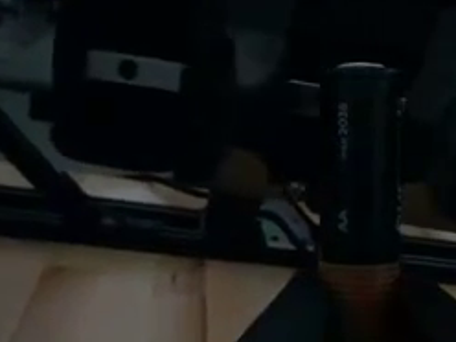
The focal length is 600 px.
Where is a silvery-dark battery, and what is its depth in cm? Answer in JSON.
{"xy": [361, 103], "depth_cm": 11.0}
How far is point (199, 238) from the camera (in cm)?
57.3
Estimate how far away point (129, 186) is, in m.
0.679
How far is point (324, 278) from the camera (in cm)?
10.7
